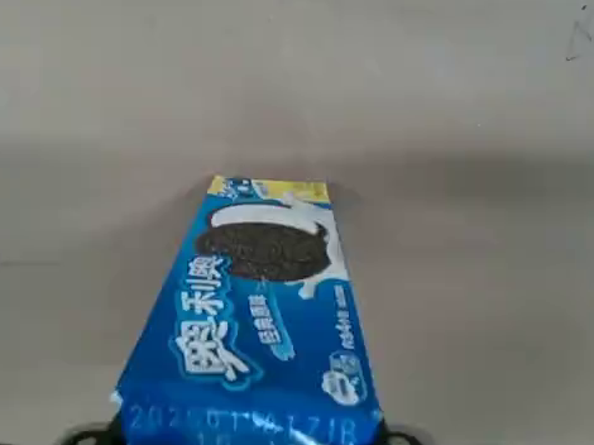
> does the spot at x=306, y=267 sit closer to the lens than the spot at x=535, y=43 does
Yep
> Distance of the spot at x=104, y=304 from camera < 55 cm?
Yep
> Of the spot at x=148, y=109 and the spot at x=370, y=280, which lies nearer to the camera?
The spot at x=148, y=109
